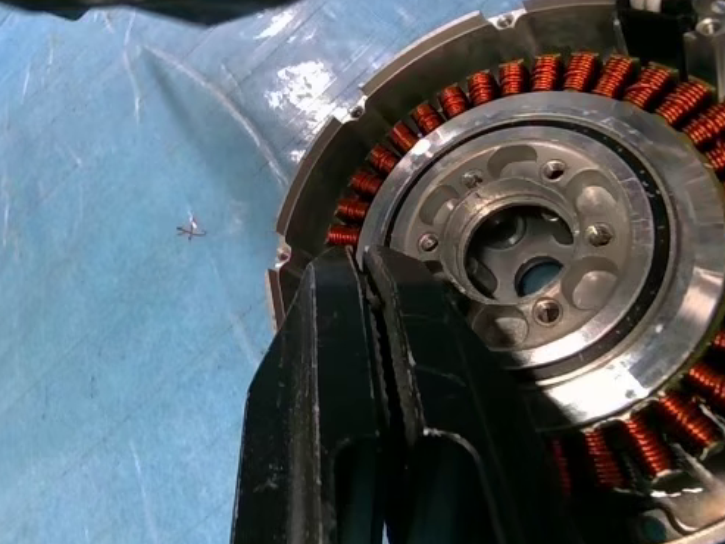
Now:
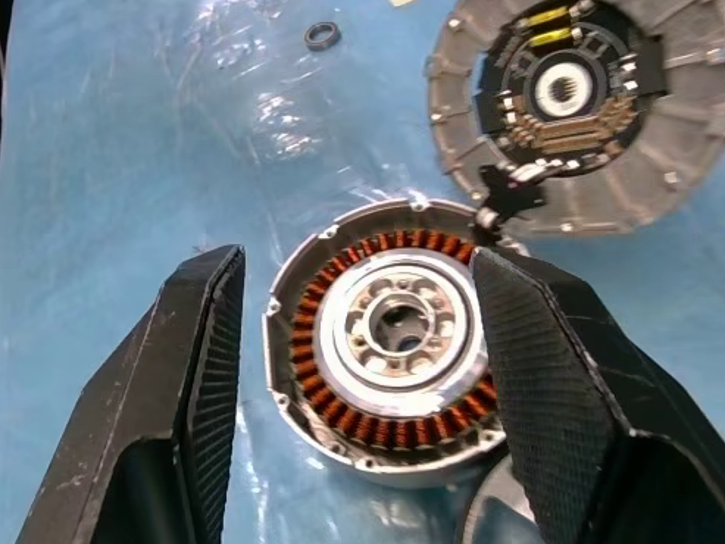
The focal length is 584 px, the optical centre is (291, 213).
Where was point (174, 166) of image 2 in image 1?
[135, 134]
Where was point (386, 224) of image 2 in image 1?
[450, 75]
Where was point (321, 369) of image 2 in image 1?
hidden
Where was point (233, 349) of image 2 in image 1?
on the gripper
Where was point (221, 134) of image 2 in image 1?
[184, 72]
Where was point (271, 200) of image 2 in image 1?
[266, 129]
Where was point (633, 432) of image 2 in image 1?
on the gripper
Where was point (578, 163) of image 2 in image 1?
out of view
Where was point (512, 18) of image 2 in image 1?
out of view
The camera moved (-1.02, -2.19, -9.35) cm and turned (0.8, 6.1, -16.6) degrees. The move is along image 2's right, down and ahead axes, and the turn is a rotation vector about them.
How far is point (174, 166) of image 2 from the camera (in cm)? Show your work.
In image 1: (135, 134)
Lens distortion: small
Corrected for the turn = (135, 134) rotated by (-0.8, -6.1, 16.6) degrees = (97, 88)
Shift in y = 88 - 166 = -78 px
Pixels from centre = 88 - 213 = -125 px
Depth = (focal length · move down - pixels from centre · move ahead) / shift = (584 · (-2.19) - (-125) · (-9.35)) / (-78) = (-1278.96 - 1168.75) / (-78) = -2447.71 / (-78) = 31.4 cm
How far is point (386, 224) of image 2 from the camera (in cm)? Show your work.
In image 1: (450, 75)
Lens distortion: small
Corrected for the turn = (450, 75) rotated by (-0.8, -6.1, 16.6) degrees = (416, 128)
Shift in y = 128 - 224 = -96 px
Pixels from centre = 128 - 213 = -85 px
Depth = (focal length · move down - pixels from centre · move ahead) / shift = (584 · (-2.19) - (-85) · (-9.35)) / (-96) = (-1278.96 - 794.75) / (-96) = -2073.71 / (-96) = 21.6 cm
